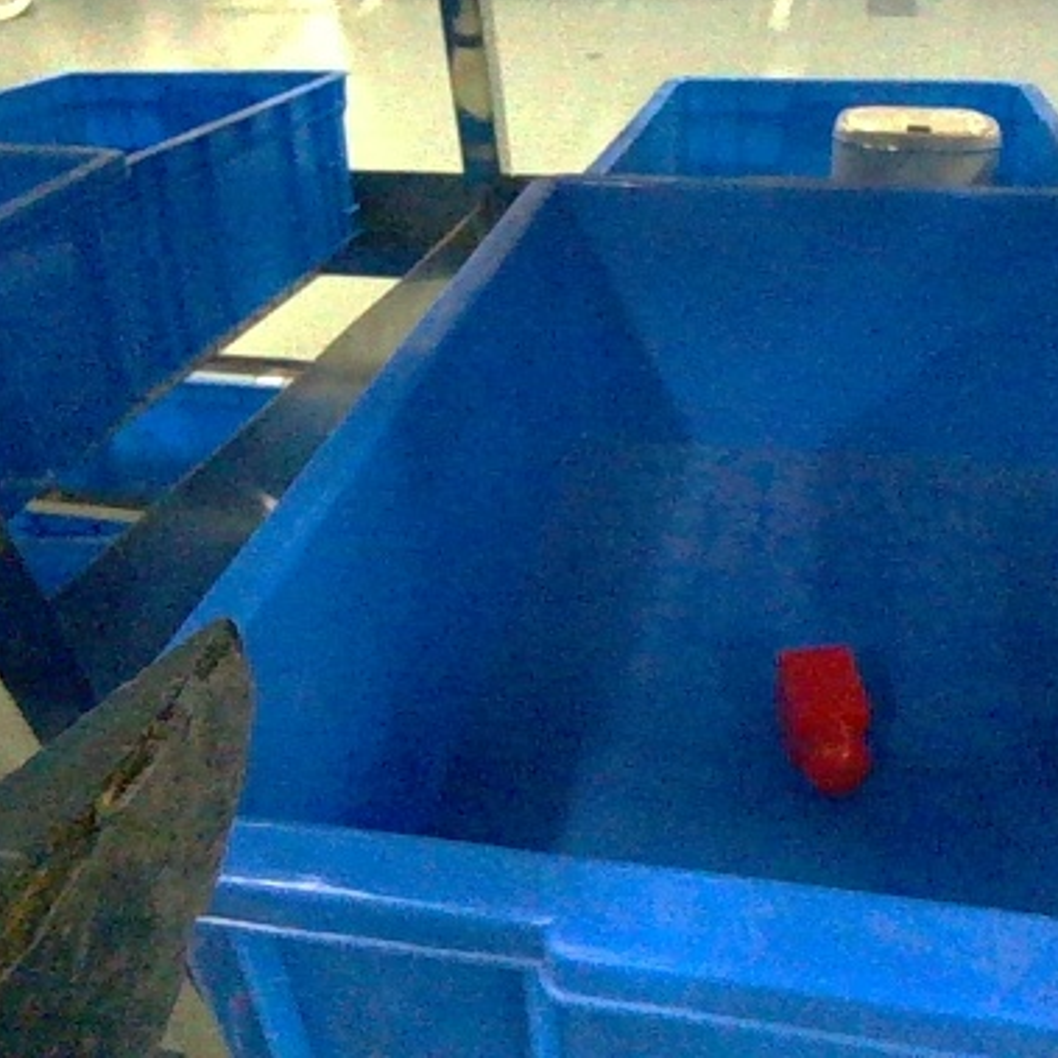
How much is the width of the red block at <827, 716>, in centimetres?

Around 3.7 cm, I'd say.

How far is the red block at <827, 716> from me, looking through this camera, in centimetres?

Roughly 45.2 cm from the viewpoint.

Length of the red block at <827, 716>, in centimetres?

Best guess, 6.1 cm.

